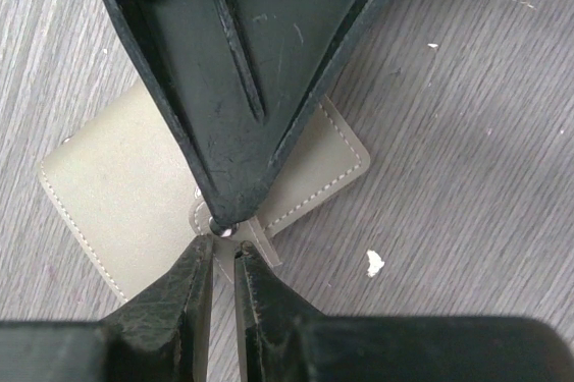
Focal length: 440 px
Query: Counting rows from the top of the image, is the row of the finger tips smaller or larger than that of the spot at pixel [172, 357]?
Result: The row number is smaller for the finger tips.
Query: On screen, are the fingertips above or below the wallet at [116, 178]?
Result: The fingertips appear below the wallet at [116, 178] in the picture.
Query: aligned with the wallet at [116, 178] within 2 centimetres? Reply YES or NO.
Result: NO
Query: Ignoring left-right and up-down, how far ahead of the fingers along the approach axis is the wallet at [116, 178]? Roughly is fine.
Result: Around 0.03 metres to go.
